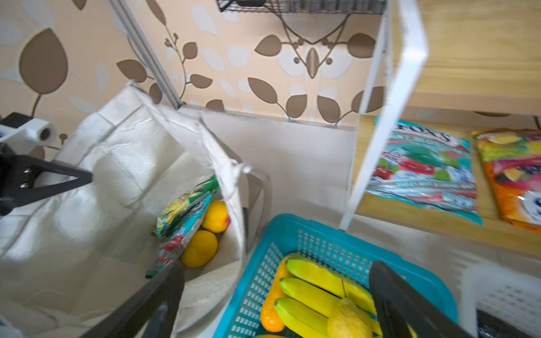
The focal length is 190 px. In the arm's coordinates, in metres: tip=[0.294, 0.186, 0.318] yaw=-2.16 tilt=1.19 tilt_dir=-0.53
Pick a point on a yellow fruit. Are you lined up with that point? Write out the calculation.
Yellow fruit: at (201, 248)
Going straight down, the gripper lands at: (296, 317)
Offset right in the image ≈ -0.182 m
Offset up in the image ≈ 0.107 m
Image right, in the arm's axes = (cos(yaw), sin(yaw)) = (cos(-2.16), sin(-2.16)) = (-0.556, -0.831)
Image up, in the arm's axes = (-sin(yaw), cos(yaw)) = (0.831, -0.556)
Move = offset right × image right + offset up × image up = -0.182 × (-0.556, -0.831) + 0.107 × (0.831, -0.556) = (0.190, 0.092) m
New position = tip + move = (0.294, 0.186) + (0.190, 0.092) = (0.484, 0.278) m
Distance to move = √(0.190² + 0.092²) = 0.211 m
Lined up (within 0.02 m)? 0.211 ≥ 0.02, so no
